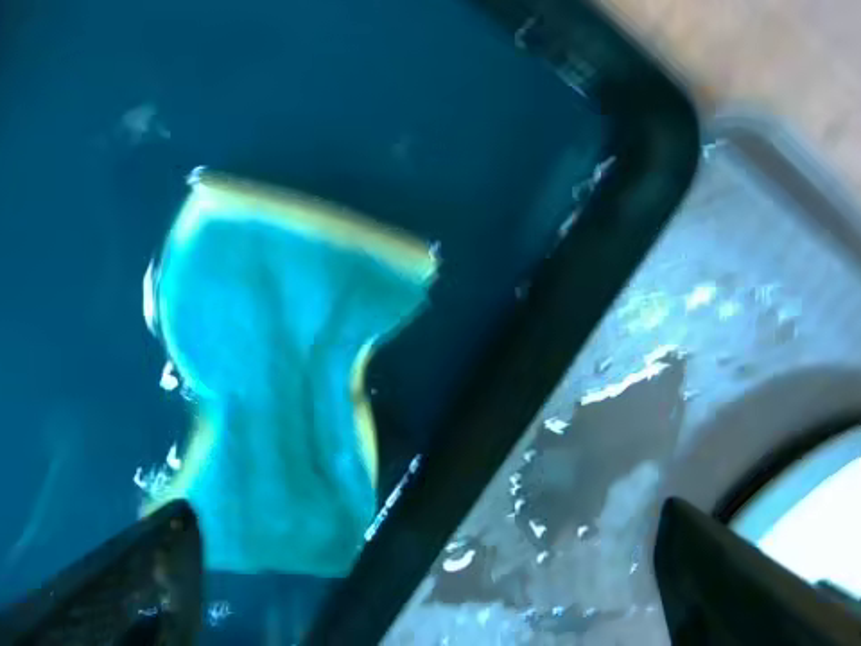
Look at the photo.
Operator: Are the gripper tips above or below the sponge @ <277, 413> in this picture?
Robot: below
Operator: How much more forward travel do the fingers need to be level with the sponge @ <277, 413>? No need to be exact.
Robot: ~65 mm
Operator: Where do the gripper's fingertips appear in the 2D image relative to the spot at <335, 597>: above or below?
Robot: above
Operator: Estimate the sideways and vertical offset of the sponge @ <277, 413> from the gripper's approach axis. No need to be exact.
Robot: 42 mm to the left / 22 mm down
